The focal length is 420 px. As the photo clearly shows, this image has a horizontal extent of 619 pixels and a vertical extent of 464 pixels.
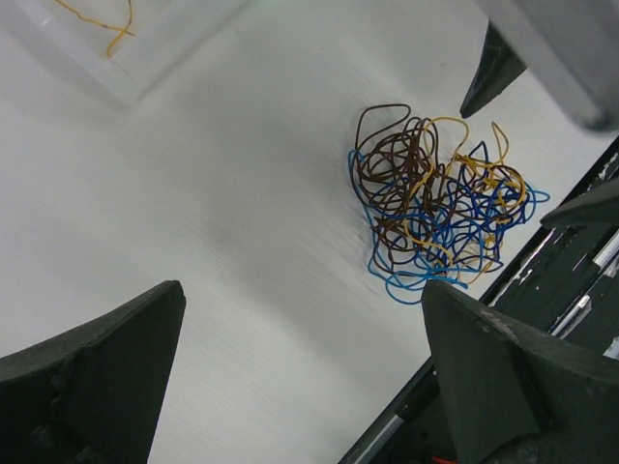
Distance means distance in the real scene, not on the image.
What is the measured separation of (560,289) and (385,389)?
172mm

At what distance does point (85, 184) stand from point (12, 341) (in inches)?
5.26

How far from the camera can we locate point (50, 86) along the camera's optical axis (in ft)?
0.95

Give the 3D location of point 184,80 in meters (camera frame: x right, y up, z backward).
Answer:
(-0.090, 0.109, -0.299)

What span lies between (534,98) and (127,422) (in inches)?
13.93

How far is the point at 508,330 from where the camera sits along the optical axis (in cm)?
9.5

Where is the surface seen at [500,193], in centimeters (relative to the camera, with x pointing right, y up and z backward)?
(14.7, 3.0, -32.2)

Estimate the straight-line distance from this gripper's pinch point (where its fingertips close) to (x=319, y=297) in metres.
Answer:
0.19

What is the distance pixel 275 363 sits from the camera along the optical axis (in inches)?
13.31

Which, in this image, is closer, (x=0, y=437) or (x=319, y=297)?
(x=0, y=437)

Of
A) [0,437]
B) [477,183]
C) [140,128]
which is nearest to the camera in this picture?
[0,437]

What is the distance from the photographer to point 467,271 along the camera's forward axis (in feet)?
1.13

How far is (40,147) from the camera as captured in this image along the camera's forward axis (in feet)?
0.97

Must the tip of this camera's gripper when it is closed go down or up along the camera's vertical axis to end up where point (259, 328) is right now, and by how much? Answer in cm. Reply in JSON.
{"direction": "down", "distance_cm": 5.7}

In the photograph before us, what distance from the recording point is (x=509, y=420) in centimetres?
8.5

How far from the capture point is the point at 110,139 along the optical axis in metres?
0.30

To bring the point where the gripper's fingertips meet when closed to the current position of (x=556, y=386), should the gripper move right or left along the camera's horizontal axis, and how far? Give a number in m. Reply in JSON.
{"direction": "right", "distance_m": 0.044}

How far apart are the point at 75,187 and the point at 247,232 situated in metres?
0.13

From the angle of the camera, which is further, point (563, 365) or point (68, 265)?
point (68, 265)

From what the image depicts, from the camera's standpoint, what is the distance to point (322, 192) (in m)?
0.32

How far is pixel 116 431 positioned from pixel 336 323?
0.25 meters

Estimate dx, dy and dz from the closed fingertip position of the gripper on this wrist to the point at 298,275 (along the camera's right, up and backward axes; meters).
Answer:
(-0.006, -0.015, -0.180)

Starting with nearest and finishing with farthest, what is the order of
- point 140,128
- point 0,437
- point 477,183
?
point 0,437 → point 140,128 → point 477,183

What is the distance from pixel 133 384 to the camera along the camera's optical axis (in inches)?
4.09

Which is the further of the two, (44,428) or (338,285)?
(338,285)

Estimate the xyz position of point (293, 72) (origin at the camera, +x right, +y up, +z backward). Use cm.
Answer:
(-1.2, 11.7, -30.7)

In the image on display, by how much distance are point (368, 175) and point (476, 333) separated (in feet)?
0.76
